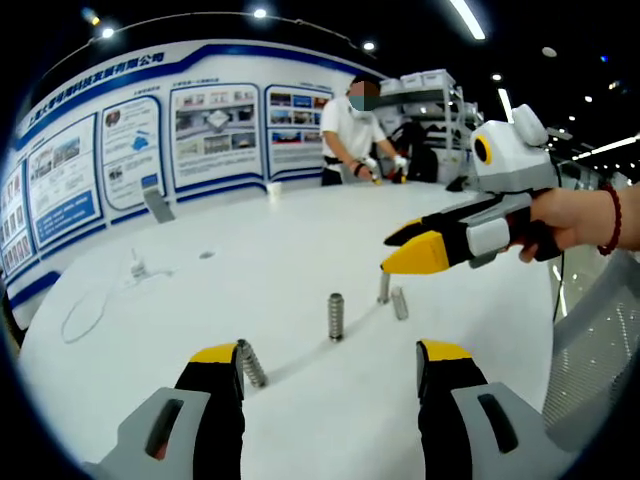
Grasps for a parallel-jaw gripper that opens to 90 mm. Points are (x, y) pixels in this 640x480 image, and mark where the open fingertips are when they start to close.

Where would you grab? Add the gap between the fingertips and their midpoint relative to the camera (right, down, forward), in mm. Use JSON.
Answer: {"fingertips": [[313, 318], [358, 319]], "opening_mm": 46, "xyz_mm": [11, 76, 208]}

